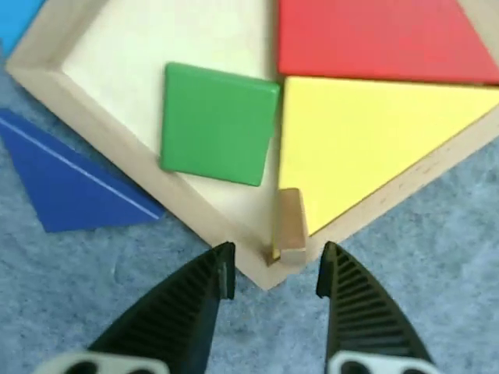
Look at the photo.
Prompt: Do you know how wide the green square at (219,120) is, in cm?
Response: Looks like 3.5 cm.

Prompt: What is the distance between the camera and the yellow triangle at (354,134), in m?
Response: It's roughly 0.112 m from the lens.

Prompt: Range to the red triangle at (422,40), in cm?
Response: Depth: 10.0 cm.

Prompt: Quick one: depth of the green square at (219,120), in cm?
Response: 11.1 cm or so.

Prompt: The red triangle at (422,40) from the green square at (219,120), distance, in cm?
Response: About 6.3 cm.

